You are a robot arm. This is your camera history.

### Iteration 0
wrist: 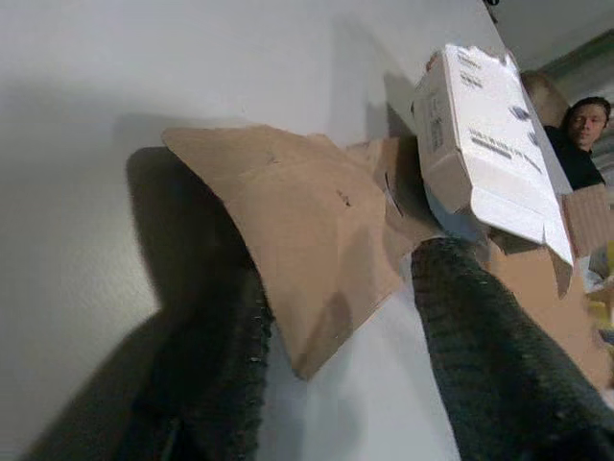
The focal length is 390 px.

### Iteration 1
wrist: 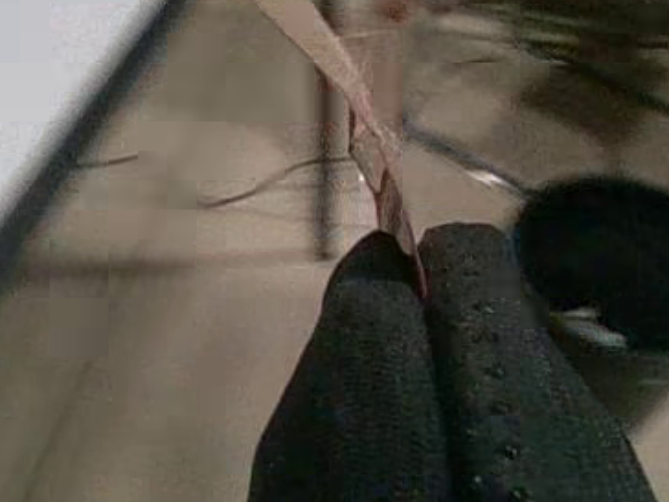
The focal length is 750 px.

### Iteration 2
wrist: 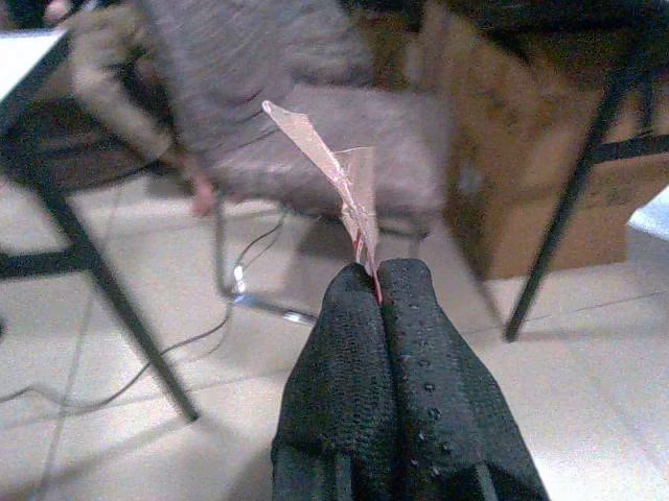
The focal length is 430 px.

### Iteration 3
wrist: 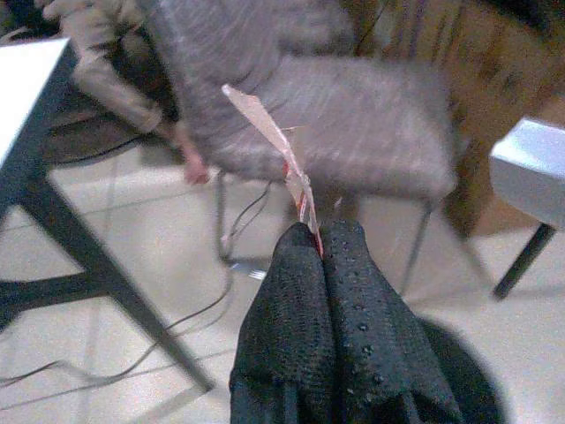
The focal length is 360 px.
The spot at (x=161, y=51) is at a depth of fifty-three centimetres.
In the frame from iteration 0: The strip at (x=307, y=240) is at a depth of eleven centimetres.
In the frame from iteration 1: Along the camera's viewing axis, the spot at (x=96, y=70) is twenty-one centimetres out.
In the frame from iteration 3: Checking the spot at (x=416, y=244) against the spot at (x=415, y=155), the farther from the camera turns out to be the spot at (x=416, y=244).
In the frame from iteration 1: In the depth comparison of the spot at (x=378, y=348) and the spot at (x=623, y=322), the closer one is the spot at (x=378, y=348).
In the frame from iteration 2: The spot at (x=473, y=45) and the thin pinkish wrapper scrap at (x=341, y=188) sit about one hundred three centimetres from each other.
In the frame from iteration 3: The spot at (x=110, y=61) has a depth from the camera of ninety-six centimetres.
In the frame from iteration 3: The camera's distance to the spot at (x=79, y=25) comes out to ninety-six centimetres.
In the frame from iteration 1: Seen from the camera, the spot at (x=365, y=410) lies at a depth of six centimetres.
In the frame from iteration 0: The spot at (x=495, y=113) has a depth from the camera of eighteen centimetres.
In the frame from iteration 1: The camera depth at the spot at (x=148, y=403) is ninety-one centimetres.
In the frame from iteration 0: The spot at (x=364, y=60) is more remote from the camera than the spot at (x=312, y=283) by ten centimetres.
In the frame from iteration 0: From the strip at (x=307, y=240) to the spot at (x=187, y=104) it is five centimetres.
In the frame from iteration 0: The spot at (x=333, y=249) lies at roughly eleven centimetres from the camera.
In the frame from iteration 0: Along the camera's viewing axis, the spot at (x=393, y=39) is twenty-five centimetres out.
